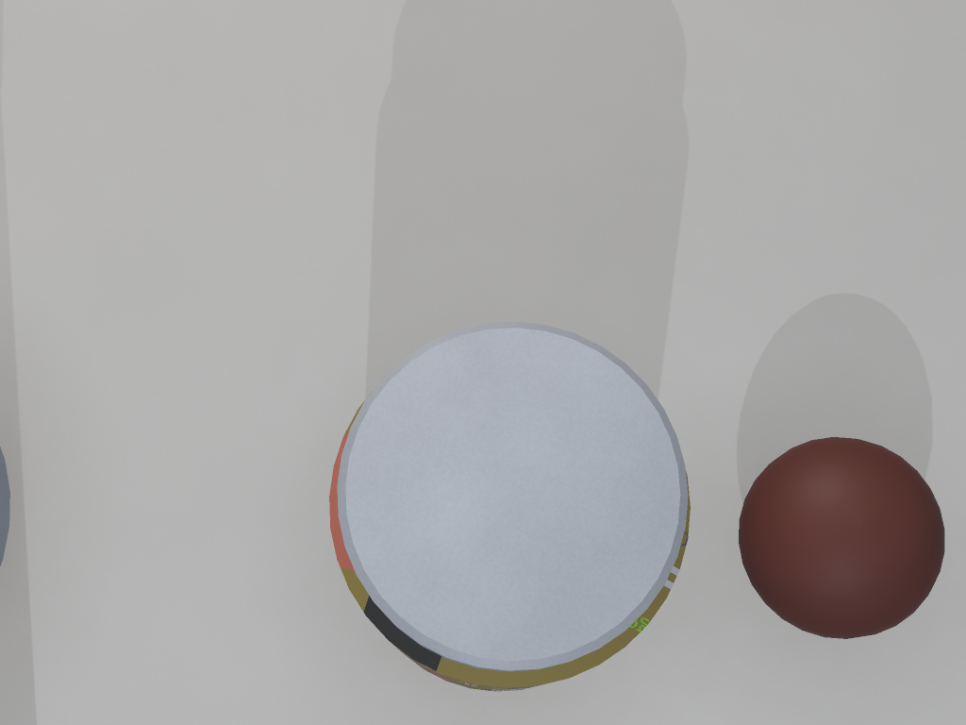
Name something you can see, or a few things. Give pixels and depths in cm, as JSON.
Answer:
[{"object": "jar", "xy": [509, 506], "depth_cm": 30.8}]

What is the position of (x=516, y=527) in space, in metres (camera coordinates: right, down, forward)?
(0.007, 0.036, 0.307)

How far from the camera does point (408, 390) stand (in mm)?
314

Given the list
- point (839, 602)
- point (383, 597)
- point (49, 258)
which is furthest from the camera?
point (49, 258)

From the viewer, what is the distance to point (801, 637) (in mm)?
420

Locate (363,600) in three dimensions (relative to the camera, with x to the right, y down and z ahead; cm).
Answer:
(-2.7, 5.4, 32.1)

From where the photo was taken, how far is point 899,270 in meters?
0.45

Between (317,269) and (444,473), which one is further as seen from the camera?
(317,269)

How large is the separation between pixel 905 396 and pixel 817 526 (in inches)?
3.30

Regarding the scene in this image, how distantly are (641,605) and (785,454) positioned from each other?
11.1 centimetres

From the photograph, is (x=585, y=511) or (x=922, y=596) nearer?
(x=585, y=511)

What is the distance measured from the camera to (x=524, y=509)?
30.8 cm

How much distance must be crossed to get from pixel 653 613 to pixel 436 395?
0.07 m

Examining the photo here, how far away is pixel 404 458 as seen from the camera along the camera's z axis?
31.0cm

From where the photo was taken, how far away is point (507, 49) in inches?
18.27

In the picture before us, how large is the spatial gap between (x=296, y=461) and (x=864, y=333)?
18.2 centimetres

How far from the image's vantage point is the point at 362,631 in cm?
41.9

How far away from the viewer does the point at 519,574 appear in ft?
1.00
